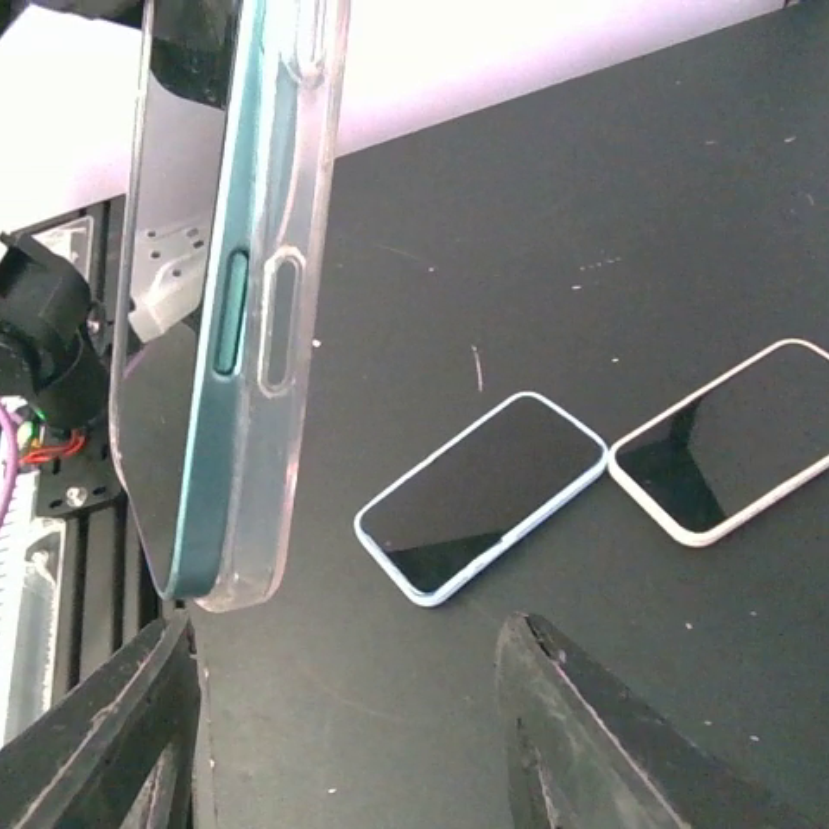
The sideways direction that takes the gripper away from the white-rimmed phone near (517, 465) is left.
from the camera's view, the case near (237, 470) is, relative to the white-rimmed phone, on the left.
Pushing the case near (237, 470) to the white-rimmed phone moves it, in depth from the camera, farther
The vertical direction in the image that takes the gripper away from the case near (237, 470) is down.
